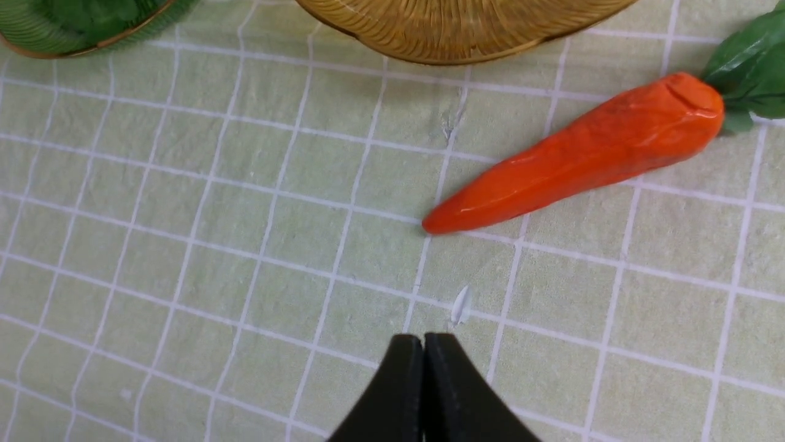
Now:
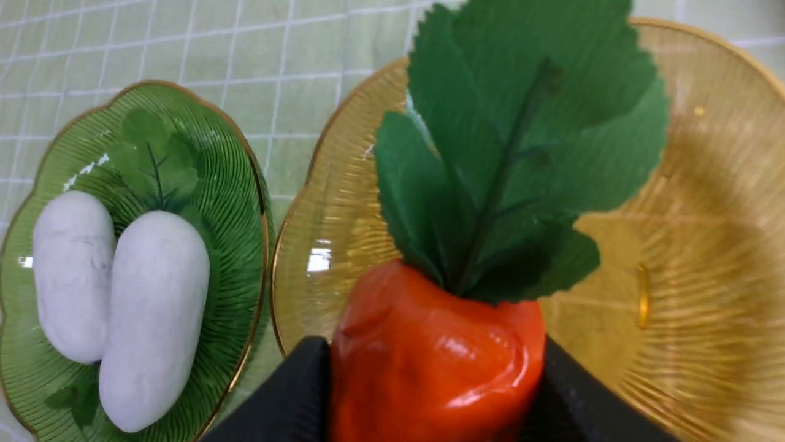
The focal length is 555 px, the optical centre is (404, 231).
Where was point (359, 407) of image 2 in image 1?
moved
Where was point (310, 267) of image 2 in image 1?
out of view
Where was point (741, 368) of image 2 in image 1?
out of view
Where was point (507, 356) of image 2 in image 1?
moved
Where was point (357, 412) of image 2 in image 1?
moved
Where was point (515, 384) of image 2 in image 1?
moved
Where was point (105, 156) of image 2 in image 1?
out of view
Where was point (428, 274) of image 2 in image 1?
moved
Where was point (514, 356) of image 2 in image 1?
moved
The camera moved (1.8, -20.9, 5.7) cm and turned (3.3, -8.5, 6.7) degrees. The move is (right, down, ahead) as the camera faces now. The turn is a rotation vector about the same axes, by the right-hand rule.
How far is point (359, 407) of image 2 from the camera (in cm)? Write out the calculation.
In image 1: it moved, so can't triangulate
Estimated depth ~ 8.9 cm
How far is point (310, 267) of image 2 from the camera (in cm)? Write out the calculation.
In image 1: out of view, so can't triangulate
Estimated depth ~ 28.7 cm
